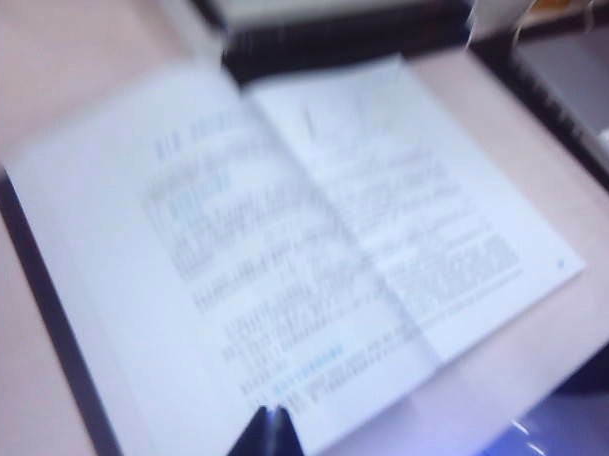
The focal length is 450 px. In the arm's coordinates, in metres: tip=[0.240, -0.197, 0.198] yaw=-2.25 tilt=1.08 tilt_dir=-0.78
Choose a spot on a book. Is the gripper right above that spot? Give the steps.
Book: pixel (289, 241)
Where the gripper would land: below the picture
Gap right in the picture ≈ 0.015 m
Gap up in the picture ≈ 0.123 m
Picture right, in the arm's axes = (cos(yaw), sin(yaw)) = (cos(-2.25), sin(-2.25)) = (-0.628, -0.778)
Picture up, in the arm's axes = (-sin(yaw), cos(yaw)) = (0.778, -0.628)
Move = gap right * picture right + gap up * picture up = 0.015 * (-0.628, -0.778) + 0.123 * (0.778, -0.628) = (0.086, -0.089) m
Goal = tip + move = (0.240, -0.197) + (0.086, -0.089) = (0.326, -0.286) m
Length of the move = sqrt(0.086^2 + (-0.089)^2) = 0.124 m
Lined up (within 0.02 m)? 0.124 >= 0.02, so no
